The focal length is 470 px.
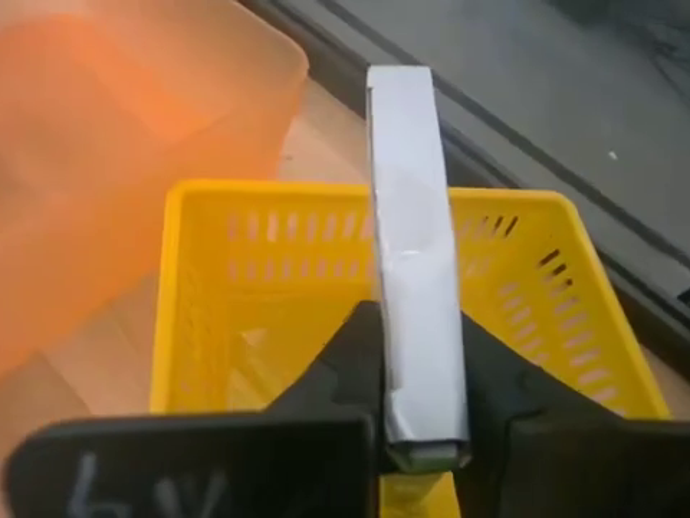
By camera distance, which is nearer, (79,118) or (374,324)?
(374,324)

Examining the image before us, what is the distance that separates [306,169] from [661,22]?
3026mm

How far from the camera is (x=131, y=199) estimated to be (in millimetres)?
151

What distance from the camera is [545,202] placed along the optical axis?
0.178 metres

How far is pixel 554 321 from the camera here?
0.181 metres

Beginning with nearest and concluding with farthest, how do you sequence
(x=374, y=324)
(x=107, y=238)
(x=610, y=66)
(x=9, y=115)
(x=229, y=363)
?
(x=374, y=324) → (x=107, y=238) → (x=229, y=363) → (x=9, y=115) → (x=610, y=66)

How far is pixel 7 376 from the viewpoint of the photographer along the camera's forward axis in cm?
16.6

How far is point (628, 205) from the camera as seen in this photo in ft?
5.282

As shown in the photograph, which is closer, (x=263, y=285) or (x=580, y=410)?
(x=580, y=410)

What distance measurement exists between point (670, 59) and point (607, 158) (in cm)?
105.4

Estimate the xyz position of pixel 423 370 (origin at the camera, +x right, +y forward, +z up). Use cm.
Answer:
(1.2, 7.0, -1.7)

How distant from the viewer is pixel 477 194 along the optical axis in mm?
175

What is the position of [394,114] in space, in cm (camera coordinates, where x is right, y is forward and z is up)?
(1.0, 9.8, 3.0)

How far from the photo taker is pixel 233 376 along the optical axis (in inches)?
6.93

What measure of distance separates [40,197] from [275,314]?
113mm

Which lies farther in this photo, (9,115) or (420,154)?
(9,115)

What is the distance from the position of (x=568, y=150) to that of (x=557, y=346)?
1.763 m

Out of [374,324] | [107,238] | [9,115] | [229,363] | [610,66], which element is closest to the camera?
[374,324]

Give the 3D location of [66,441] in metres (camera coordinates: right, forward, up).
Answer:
(-0.021, 0.037, -0.014)

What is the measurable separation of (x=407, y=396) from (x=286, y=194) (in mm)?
102

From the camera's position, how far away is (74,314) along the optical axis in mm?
173

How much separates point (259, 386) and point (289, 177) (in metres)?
0.108

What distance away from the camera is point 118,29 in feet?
0.802
